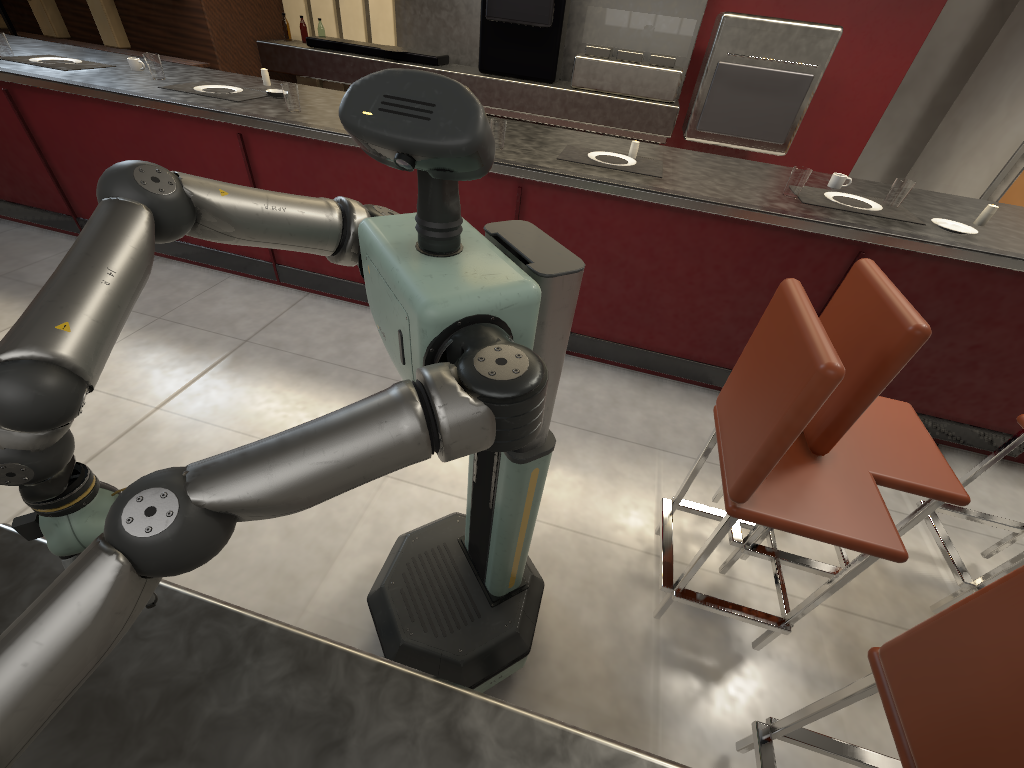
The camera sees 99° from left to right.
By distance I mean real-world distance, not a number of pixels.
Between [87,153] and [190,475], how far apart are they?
12.154 ft

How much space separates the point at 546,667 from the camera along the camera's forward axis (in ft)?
4.768

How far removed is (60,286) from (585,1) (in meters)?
5.002

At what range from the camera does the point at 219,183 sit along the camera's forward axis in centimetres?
60.9

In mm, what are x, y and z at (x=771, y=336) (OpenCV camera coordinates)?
(629, -115, 1067)

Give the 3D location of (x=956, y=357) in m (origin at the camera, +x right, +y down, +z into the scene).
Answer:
(2.187, -0.130, 2.165)

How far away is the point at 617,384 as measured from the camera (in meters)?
2.605

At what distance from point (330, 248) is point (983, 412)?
125.95 inches

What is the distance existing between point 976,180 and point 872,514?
207.93 inches

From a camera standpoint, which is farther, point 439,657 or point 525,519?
point 439,657

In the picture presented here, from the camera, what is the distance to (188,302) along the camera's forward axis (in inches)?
110.21

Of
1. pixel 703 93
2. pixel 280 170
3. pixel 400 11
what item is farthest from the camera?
pixel 400 11

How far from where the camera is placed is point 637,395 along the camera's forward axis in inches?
100.27

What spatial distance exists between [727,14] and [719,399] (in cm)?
371.7

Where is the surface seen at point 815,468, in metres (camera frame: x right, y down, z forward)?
(0.834, 0.232, 1.208)

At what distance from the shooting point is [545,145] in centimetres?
248.2

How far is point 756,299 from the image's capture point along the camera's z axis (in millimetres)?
2246

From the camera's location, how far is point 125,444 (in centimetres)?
194.7

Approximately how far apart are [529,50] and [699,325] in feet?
10.489

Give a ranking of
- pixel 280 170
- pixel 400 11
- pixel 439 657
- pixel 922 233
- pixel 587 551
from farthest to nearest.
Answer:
pixel 400 11
pixel 280 170
pixel 922 233
pixel 587 551
pixel 439 657

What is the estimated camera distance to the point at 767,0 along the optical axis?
3.830 m

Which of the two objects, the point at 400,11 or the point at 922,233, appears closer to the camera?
the point at 922,233

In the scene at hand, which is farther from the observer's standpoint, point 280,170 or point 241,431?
point 280,170
